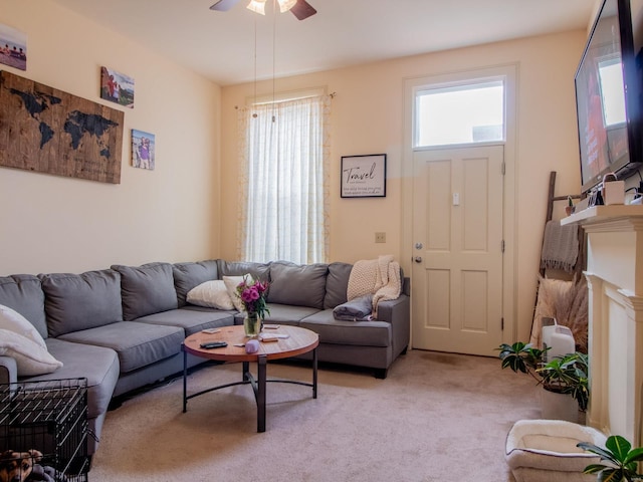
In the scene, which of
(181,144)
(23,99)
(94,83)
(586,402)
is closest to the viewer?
(586,402)

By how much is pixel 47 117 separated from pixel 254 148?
6.93 feet

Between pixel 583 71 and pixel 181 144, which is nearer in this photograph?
pixel 583 71

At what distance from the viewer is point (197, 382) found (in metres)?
3.12

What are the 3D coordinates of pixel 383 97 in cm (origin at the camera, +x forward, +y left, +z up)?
(417, -63, 146)

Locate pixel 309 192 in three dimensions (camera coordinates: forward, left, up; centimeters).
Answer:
(440, 12, 53)

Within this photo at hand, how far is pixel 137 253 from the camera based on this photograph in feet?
12.6

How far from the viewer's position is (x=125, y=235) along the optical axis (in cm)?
371

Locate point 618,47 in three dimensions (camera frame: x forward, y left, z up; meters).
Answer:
(1.69, -1.23, 0.80)

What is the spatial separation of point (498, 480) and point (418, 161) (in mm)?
2871

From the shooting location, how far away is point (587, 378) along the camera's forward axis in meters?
2.22

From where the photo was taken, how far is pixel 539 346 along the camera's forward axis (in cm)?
337

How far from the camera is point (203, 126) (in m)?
4.68

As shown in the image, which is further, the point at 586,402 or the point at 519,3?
the point at 519,3

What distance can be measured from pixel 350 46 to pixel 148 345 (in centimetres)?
308

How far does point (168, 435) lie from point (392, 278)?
223cm

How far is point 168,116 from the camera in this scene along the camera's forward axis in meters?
4.18

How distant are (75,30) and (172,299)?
233 cm

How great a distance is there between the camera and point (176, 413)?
2578mm

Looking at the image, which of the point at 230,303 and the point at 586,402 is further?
the point at 230,303

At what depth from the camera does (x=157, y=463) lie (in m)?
2.02

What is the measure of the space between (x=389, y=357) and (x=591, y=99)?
7.21 feet

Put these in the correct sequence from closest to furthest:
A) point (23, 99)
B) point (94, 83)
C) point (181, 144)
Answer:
1. point (23, 99)
2. point (94, 83)
3. point (181, 144)
